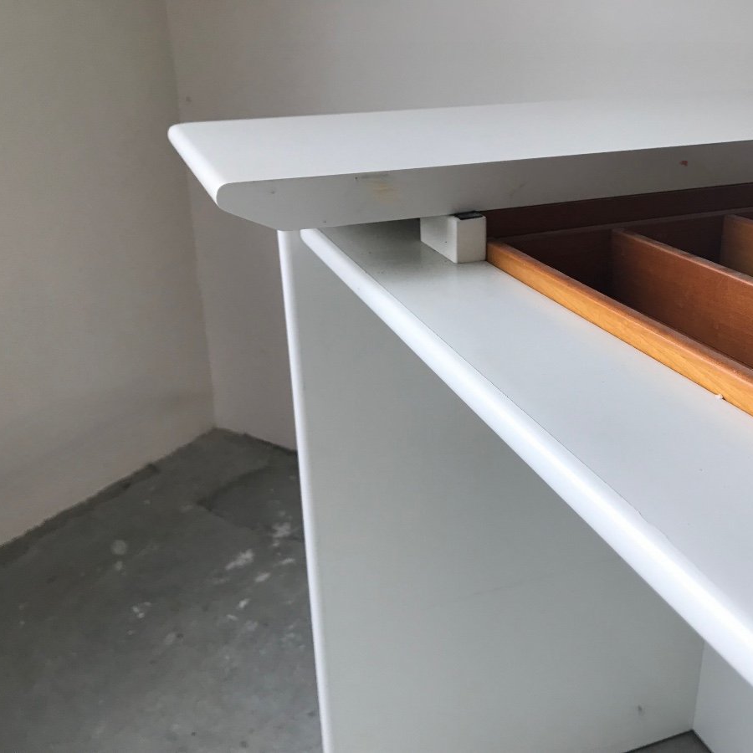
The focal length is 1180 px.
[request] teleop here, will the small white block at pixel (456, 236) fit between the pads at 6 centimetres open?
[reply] yes
